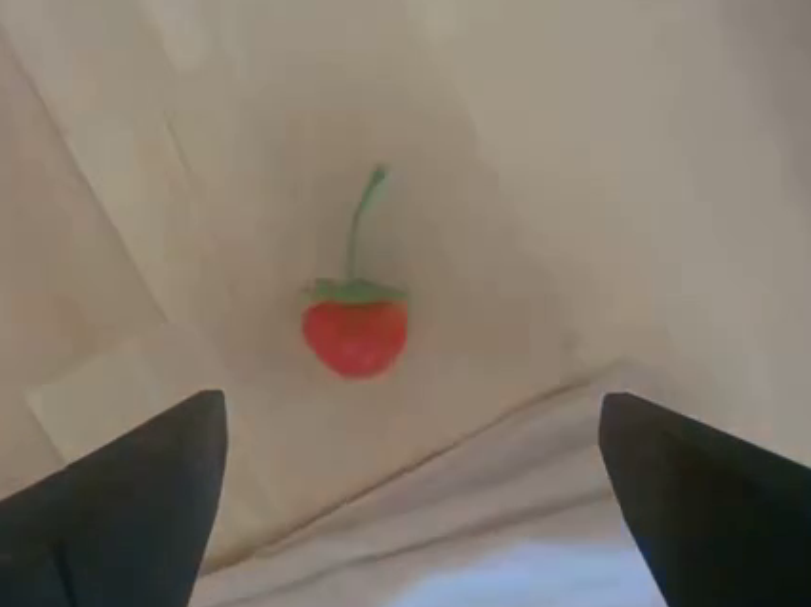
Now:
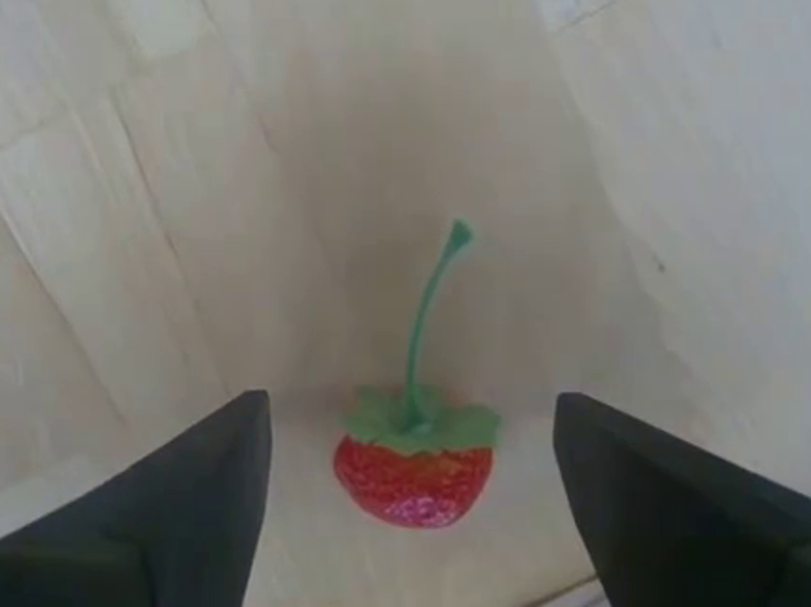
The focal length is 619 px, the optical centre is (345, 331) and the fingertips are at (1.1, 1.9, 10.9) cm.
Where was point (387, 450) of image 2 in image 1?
[335, 304]
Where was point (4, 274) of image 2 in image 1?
[81, 210]
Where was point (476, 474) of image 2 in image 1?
[398, 328]
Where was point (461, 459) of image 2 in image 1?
[387, 310]
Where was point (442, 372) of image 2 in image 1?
[378, 274]
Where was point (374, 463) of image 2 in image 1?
[326, 317]
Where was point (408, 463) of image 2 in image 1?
[349, 312]
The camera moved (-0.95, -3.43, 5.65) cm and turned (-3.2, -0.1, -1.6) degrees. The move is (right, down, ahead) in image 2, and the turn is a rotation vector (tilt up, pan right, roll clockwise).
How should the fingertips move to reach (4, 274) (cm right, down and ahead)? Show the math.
Match in image 1: (81, 210)
Lens distortion: small
Without the rotation = (81, 210) rotated by (3.2, 0.1, 1.6) degrees = (83, 166)
Disparity in y = 166 - 274 = -108 px
Pixels from centre = 166 - 331 = -165 px
Depth = (focal length * move down - pixels from centre * move ahead) / disparity = (619 * (-3.43) - (-165) * 5.65) / (-108) = (-2123.17 - (-932.25)) / (-108) = -1190.92 / (-108) = 11.0 cm
Right of the camera = (x - centre x) * depth / focal length = (4 - 345) * 11.0 / 619 = -6.1 cm
Down from the camera = (y - centre y) * depth / focal length = (274 - 331) * 11.0 / 619 = -1.0 cm
Offset = (right, down, depth) - fingertips = (-6.1, -1.0, 11.0) - (1.1, 1.9, 10.9) = (-7.2, -2.9, 0.1) cm
Would closing now pinch that exact spot? no
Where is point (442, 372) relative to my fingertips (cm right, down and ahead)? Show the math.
Match in image 1: (378, 274)
Lens distortion: small
Without the rotation = (378, 274) rotated by (3.2, 0.1, 1.6) degrees = (381, 240)
Disparity in y = 240 - 372 = -132 px
Pixels from centre = 240 - 331 = -91 px
Depth = (focal length * move down - pixels from centre * move ahead) / disparity = (619 * (-3.43) - (-91) * 5.65) / (-132) = (-2123.17 - (-514.15)) / (-132) = -1609.02 / (-132) = 12.2 cm
Right of the camera = (x - centre x) * depth / focal length = (442 - 345) * 12.2 / 619 = 1.9 cm
Down from the camera = (y - centre y) * depth / focal length = (372 - 331) * 12.2 / 619 = 0.8 cm
Offset = (right, down, depth) - fingertips = (1.9, 0.8, 12.2) - (1.1, 1.9, 10.9) = (0.8, -1.1, 1.3) cm
Would closing now pinch that exact spot? no
